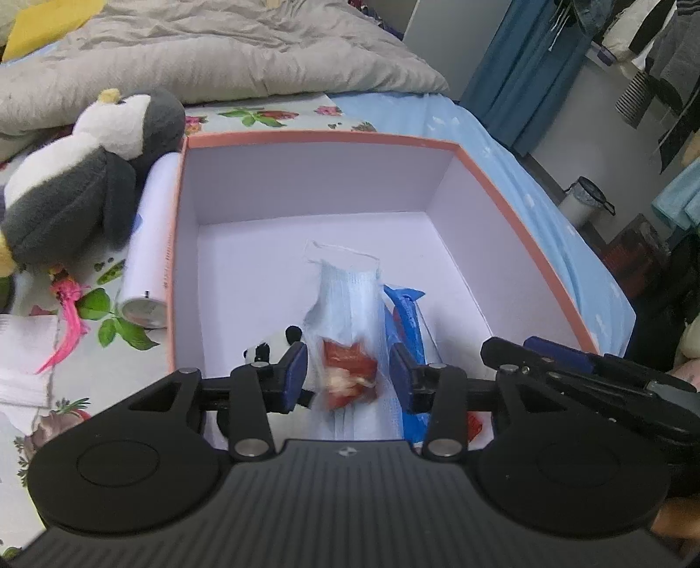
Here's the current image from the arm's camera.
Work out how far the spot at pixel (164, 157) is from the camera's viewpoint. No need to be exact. 13 inches from the camera.
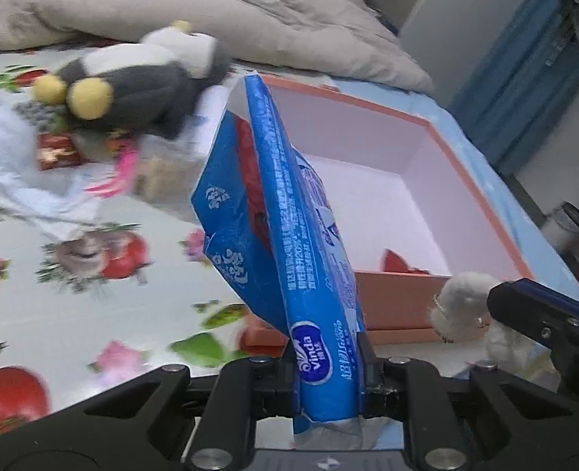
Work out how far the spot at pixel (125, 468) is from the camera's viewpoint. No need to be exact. 2 inches from the camera.
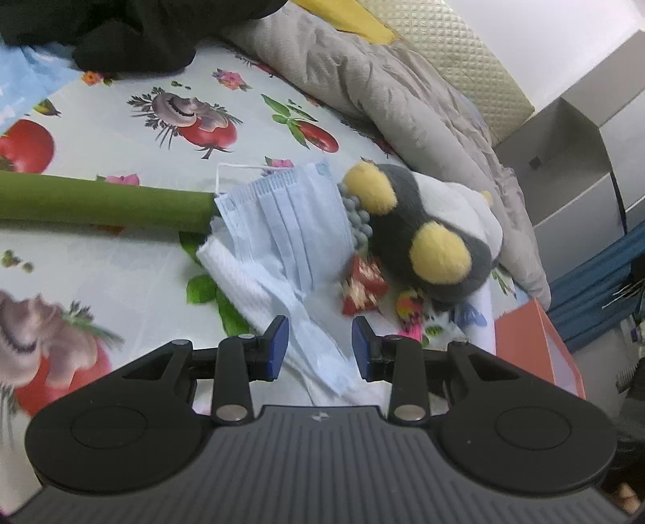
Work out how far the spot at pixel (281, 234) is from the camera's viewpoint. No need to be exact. 9 inches from the camera.
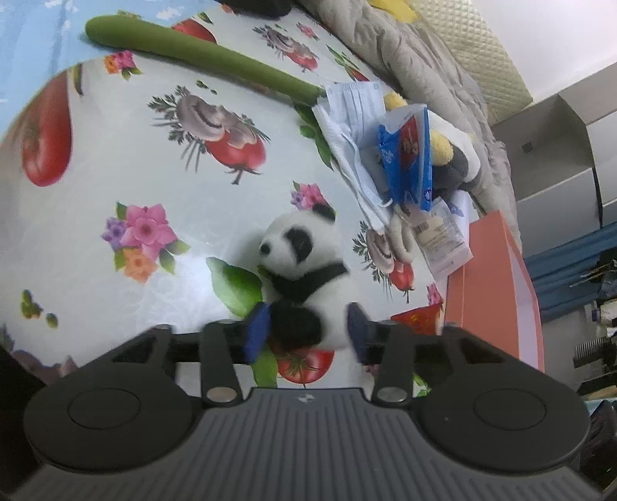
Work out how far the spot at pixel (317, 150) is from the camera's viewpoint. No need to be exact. 13 inches from the camera.
